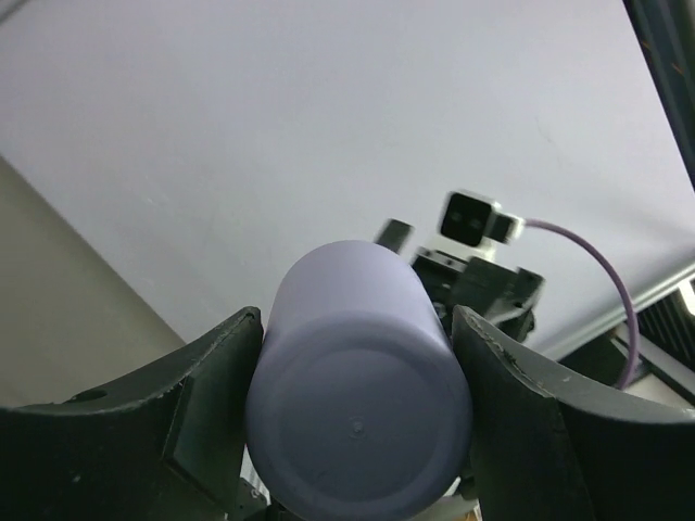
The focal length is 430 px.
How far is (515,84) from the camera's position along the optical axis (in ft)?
2.31

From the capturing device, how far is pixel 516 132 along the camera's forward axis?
0.73 meters

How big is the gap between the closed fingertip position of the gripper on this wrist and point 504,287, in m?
0.20

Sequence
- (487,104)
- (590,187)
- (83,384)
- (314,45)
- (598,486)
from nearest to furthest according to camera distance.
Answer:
(598,486), (83,384), (314,45), (487,104), (590,187)

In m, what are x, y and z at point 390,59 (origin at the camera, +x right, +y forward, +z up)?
(0.060, 0.675, 0.324)

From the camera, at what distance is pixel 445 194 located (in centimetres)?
76.0

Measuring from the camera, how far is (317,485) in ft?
0.34

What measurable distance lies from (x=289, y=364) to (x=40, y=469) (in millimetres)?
57

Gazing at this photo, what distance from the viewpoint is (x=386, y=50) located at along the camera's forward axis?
2.200 ft

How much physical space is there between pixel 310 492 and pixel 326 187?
659 millimetres

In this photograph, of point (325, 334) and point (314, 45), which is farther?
point (314, 45)

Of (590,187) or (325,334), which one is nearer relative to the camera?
(325,334)

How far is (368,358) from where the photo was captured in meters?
0.10

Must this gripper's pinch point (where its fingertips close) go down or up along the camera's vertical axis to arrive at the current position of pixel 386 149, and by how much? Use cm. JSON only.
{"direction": "up", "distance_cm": 21.0}

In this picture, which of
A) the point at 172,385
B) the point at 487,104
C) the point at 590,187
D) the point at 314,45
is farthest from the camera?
the point at 590,187

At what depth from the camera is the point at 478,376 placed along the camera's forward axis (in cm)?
10.9

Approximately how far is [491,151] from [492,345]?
0.70 meters

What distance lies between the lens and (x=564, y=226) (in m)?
0.80

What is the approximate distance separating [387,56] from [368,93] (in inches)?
2.47

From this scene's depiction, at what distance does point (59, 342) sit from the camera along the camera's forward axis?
20.60 inches

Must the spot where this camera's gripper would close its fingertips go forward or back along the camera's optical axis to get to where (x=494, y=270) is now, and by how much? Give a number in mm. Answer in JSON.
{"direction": "forward", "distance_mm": 186}

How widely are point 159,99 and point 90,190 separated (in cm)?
19.4

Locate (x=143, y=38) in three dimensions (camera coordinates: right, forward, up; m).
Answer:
(-0.315, 0.633, 0.336)

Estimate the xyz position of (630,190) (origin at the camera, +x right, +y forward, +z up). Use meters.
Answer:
(0.521, 0.789, 0.133)

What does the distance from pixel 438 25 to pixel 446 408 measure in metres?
0.70

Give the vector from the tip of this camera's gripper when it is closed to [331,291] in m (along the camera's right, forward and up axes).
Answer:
(-0.007, -0.028, 0.011)
